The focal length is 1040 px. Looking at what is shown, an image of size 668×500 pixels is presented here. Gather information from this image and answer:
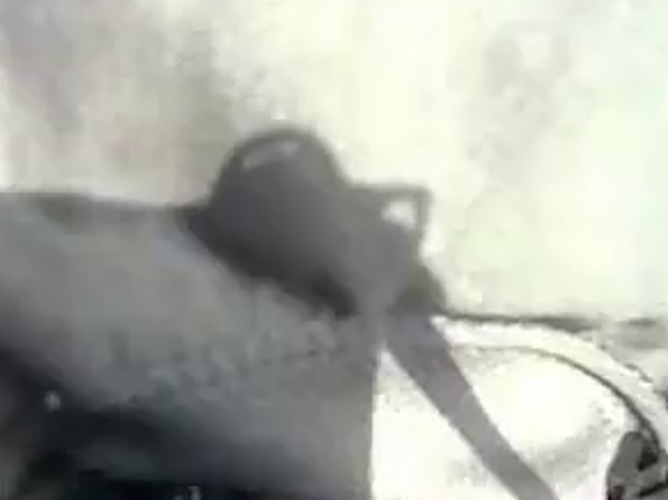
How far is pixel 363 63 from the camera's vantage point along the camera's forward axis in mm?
105

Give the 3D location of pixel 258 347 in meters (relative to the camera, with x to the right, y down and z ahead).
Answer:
(-0.008, 0.010, 0.106)

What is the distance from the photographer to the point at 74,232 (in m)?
0.104

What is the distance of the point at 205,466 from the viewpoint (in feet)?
0.357

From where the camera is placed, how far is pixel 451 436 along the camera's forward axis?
10.9cm

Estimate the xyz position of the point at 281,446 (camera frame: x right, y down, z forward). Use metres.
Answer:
(-0.005, 0.020, 0.106)

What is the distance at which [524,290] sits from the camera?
109mm

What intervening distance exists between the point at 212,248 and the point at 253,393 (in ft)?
0.051

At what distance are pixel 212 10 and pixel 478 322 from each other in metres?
0.042

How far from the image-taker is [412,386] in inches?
4.26

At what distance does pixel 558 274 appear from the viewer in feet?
0.357

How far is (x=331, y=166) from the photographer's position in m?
0.105

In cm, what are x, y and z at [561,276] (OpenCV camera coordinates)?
(2.3, 0.3, 10.9)

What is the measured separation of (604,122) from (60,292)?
57 mm

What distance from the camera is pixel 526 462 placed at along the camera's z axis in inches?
4.30

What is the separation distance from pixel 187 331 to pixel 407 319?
0.90 inches
